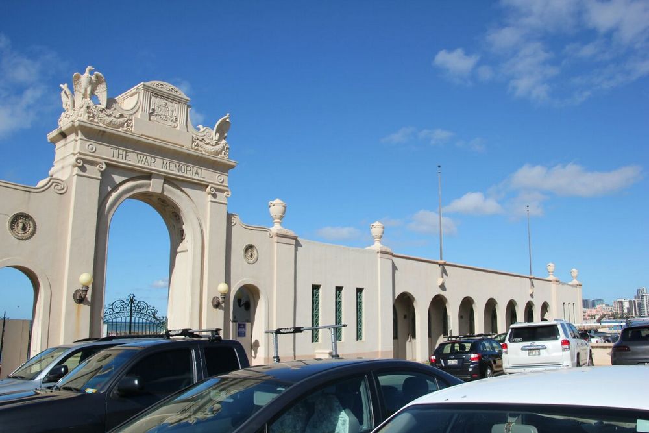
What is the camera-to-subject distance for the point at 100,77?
53.4ft

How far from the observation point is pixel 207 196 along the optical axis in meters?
18.5

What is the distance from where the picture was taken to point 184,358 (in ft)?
25.4

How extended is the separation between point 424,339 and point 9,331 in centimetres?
1748

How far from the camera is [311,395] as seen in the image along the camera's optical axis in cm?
466

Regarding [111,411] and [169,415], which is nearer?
[169,415]

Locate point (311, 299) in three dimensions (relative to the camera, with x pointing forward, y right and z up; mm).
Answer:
(21547, -445, -2921)

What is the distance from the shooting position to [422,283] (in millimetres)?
27656

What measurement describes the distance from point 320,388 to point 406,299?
24.9m

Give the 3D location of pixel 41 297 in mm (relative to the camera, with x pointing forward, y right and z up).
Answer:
(14398, -6642, -1906)

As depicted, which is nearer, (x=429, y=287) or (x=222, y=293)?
(x=222, y=293)

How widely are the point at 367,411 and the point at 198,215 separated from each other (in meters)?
13.8

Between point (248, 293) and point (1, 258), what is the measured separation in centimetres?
788

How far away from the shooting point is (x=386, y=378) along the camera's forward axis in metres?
5.41

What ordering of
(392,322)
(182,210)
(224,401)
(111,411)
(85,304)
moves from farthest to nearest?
(392,322) → (182,210) → (85,304) → (111,411) → (224,401)

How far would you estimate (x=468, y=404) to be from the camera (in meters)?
3.11

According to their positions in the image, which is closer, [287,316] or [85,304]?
[85,304]

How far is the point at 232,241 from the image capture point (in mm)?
19094

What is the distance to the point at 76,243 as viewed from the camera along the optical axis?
1508 centimetres

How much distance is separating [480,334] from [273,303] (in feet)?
28.4

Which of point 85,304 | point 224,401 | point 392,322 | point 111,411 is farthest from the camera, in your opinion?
point 392,322

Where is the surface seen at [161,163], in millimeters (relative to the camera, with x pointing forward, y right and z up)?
(17281, -4604, 1483)

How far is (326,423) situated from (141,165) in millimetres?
13387
